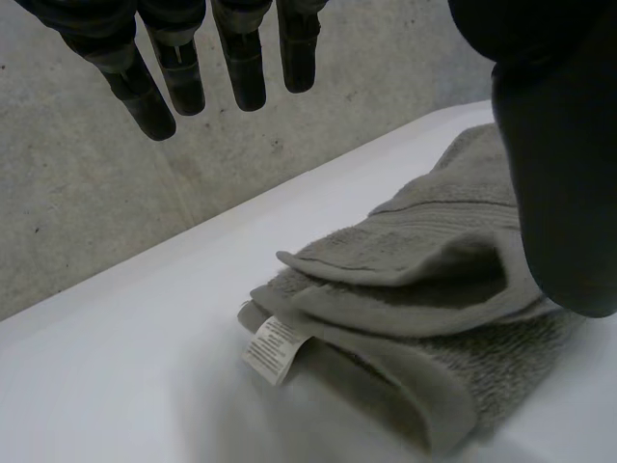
In the real scene, the white tag at (x=275, y=350) and pixel (x=429, y=63) are separated by eighty-six centimetres, point to point.
In the real scene, pixel (x=153, y=221) and pixel (x=173, y=331) are separated by thirty-five centimetres, point to point.
In the real scene, pixel (x=164, y=423) and pixel (x=340, y=186) are separated by forty-two centimetres, point to point.
In the real scene, pixel (x=195, y=213) and pixel (x=367, y=22) are separated by fifty-four centimetres, point to point.
The white tag at (x=275, y=350) sits twenty-six centimetres from the camera.
In this photo, of pixel (x=429, y=63) and pixel (x=173, y=331), the more distant one is pixel (x=429, y=63).
Pixel (x=340, y=186) is at a depth of fifty-eight centimetres.
